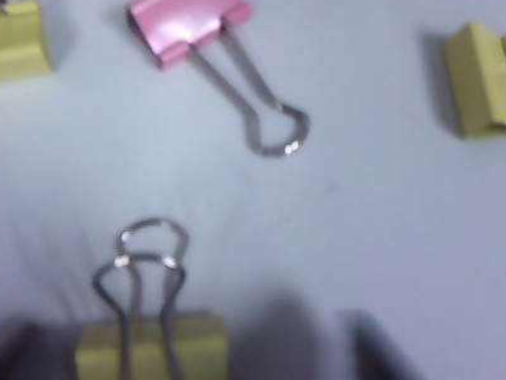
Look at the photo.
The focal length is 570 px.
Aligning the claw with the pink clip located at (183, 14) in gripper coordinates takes 0.3 inches to the left and 1.4 inches up.
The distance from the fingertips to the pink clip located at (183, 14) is 2.6 inches.
